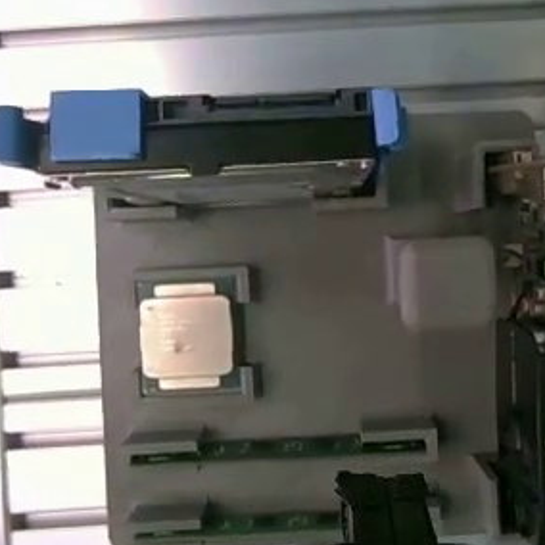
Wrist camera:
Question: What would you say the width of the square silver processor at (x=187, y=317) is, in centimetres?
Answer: roughly 4.3 cm

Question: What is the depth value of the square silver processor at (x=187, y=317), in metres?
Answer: That's 0.352 m.

